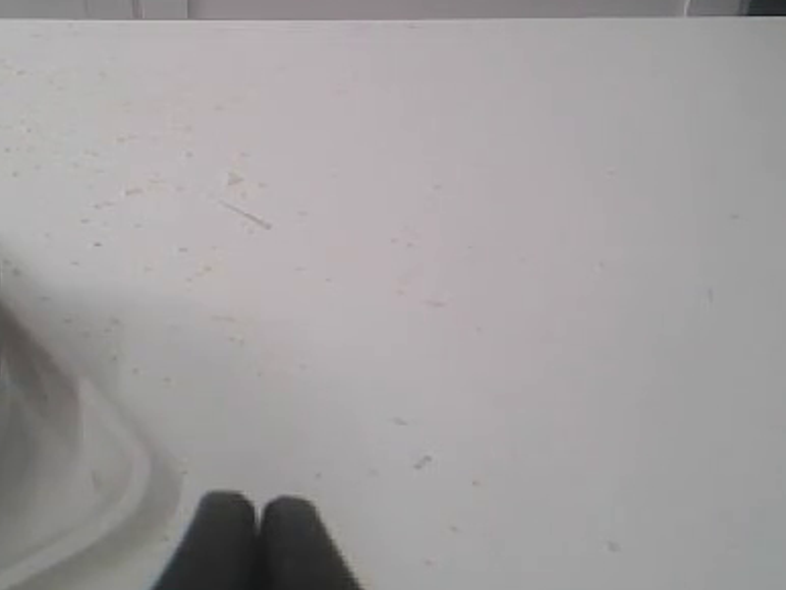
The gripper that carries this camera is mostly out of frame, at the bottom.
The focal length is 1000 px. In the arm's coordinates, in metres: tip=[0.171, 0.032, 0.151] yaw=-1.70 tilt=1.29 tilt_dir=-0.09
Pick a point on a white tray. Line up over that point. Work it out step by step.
White tray: at (53, 475)
Going straight down, the gripper lands: below the picture
Error right in the picture ≈ -0.089 m
Error up in the picture ≈ 0.175 m
Picture right, in the arm's axes = (cos(yaw), sin(yaw)) = (cos(-1.70), sin(-1.70)) = (-0.129, -0.992)
Picture up, in the arm's axes = (-sin(yaw), cos(yaw)) = (0.992, -0.129)
Move = error right × picture right + error up × picture up = -0.089 × (-0.129, -0.992) + 0.175 × (0.992, -0.129) = (0.185, 0.066) m
Goal = tip + move = (0.171, 0.032) + (0.185, 0.066) = (0.356, 0.098) m
Length of the move = √(0.185² + 0.066²) = 0.196 m
Lined up to begin with (within 0.02 m)? 0.196 ≥ 0.02, so no
